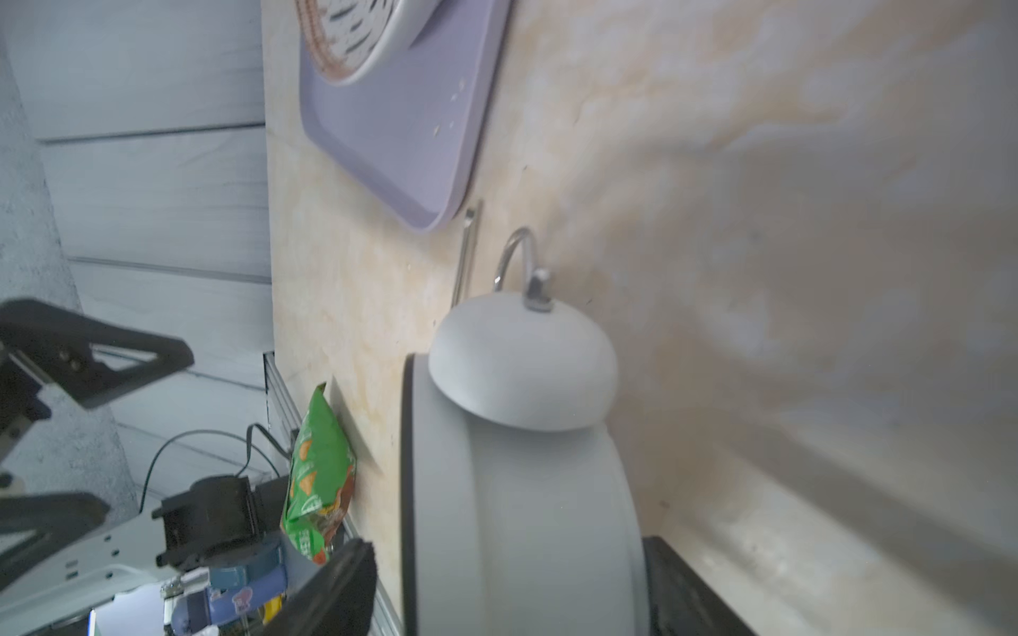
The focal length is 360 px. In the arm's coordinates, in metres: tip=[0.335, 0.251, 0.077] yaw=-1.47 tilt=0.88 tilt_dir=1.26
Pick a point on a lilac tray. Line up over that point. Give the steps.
Lilac tray: pixel (397, 124)
Going straight down, the gripper lands at: (631, 461)
Gap right in the picture ≈ -0.166 m
Gap up in the picture ≈ 0.157 m
Picture right, in the arm's axes = (cos(yaw), sin(yaw)) = (cos(-1.47), sin(-1.47)) = (0.101, -0.995)
Picture up, in the arm's axes = (-sin(yaw), cos(yaw)) = (0.995, 0.101)
Move = gap right × picture right + gap up × picture up = -0.166 × (0.101, -0.995) + 0.157 × (0.995, 0.101) = (0.139, 0.181) m
New position = tip + move = (0.335, 0.251) + (0.139, 0.181) = (0.474, 0.432) m
Length of the move = √(0.139² + 0.181²) = 0.228 m
Lined up already (within 0.02 m)? 0.228 ≥ 0.02, so no
